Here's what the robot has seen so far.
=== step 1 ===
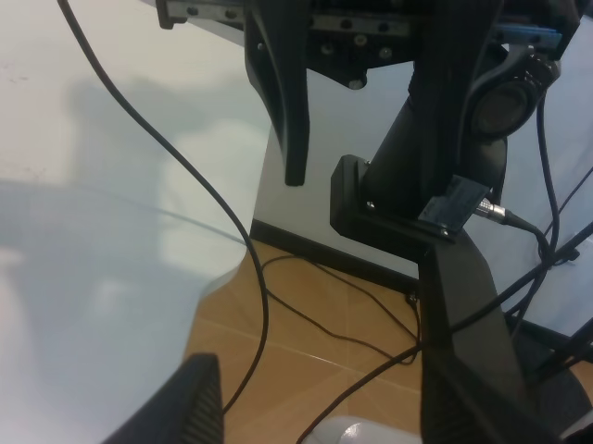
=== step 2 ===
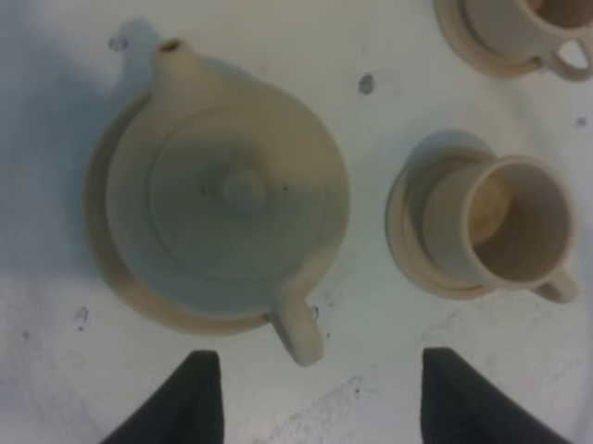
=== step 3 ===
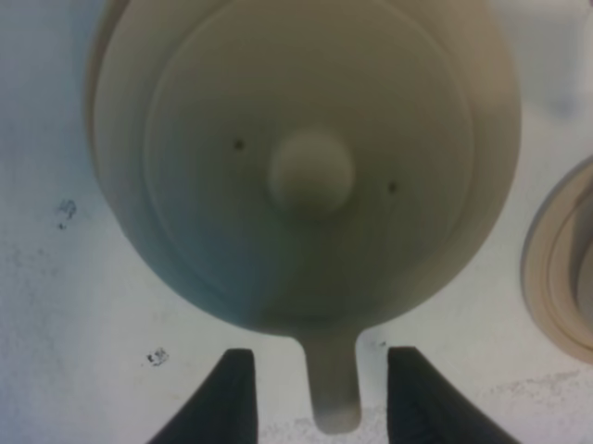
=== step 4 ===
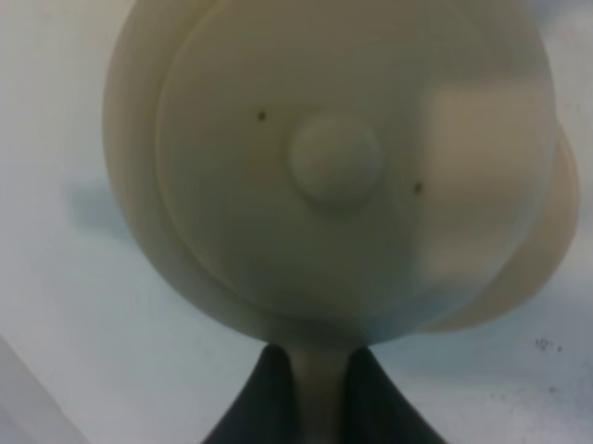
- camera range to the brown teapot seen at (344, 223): 0.10 m
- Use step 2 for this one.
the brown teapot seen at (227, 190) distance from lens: 0.18 m
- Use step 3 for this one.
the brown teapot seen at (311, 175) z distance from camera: 0.09 m
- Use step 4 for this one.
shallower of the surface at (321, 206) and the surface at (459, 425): the surface at (321, 206)
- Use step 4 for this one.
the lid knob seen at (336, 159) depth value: 0.09 m
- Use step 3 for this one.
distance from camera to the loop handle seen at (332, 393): 0.12 m
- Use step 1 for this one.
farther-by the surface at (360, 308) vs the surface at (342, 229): 1.35 m
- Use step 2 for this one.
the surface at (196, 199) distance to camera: 0.18 m
